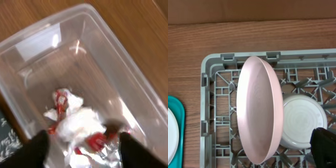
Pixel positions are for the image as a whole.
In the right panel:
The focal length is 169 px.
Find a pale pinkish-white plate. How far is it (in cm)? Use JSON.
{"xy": [258, 111], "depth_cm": 33.2}
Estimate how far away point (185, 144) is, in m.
0.412
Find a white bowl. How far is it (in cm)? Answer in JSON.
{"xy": [303, 121], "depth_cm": 31.3}
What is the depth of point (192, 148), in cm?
40.9
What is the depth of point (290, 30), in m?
0.467
